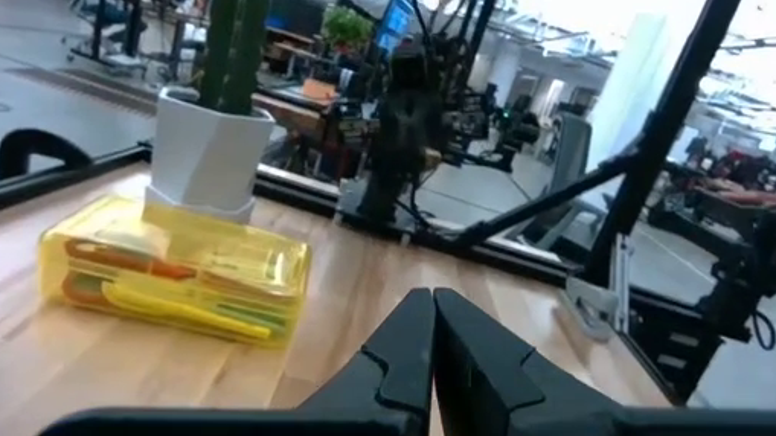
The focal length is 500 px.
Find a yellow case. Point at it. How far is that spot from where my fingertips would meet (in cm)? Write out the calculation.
Where the fingertips would meet: pixel (440, 313), depth: about 11.0 cm
Yellow case: pixel (145, 261), depth: about 38.2 cm
Forward = object depth - fingertip depth = 38.2 - 11.0 = 27.2 cm
Right of the fingertips: about -20.4 cm
Down from the fingertips: about 0.8 cm
Straight-line distance = sqrt(forward^2 + right^2 + down^2) = sqrt(27.2^2 + (-20.4)^2 + 0.8^2) = 34.0 cm
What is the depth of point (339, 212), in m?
0.748
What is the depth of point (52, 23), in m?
5.132
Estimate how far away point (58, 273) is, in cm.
37.2
